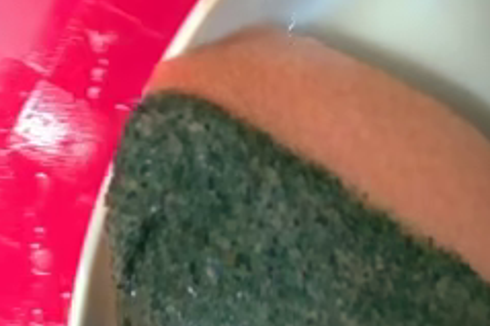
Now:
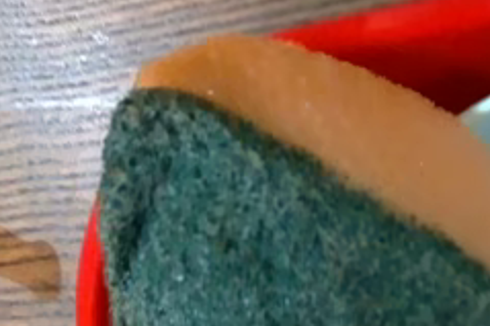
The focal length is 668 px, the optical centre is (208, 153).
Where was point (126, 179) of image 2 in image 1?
moved
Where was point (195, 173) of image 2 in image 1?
moved
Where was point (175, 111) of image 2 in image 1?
moved
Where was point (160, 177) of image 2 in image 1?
moved
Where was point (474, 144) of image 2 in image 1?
moved
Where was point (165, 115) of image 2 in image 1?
moved
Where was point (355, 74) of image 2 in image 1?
moved
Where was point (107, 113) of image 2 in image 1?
out of view
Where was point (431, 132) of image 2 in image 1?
moved
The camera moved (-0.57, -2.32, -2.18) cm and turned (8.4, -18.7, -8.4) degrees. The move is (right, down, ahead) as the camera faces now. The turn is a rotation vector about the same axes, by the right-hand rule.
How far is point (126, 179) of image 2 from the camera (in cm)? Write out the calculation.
In image 1: it moved, so can't triangulate
Depth by eye ≈ 6.7 cm
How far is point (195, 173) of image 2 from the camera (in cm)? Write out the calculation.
In image 1: it moved, so can't triangulate
Depth by eye ≈ 6.5 cm
